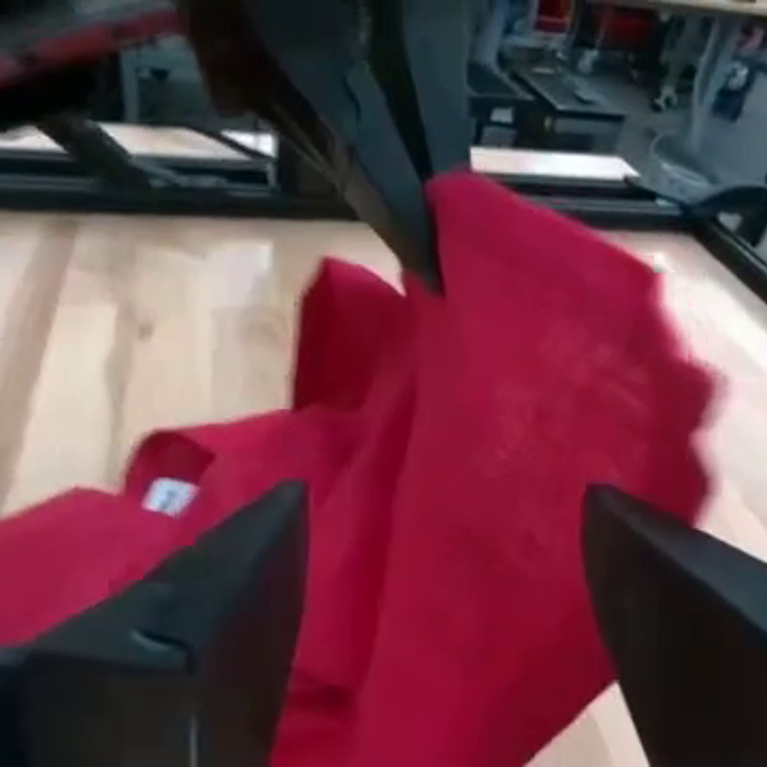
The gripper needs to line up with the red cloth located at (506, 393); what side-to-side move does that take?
Estimate: 12 millimeters to the right.

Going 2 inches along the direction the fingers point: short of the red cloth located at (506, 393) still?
no

